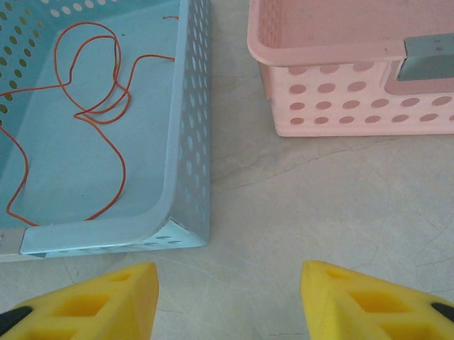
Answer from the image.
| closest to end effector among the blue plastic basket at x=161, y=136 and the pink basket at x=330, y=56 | The pink basket. |
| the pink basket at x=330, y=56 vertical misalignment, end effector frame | Up: 6.4 cm. |
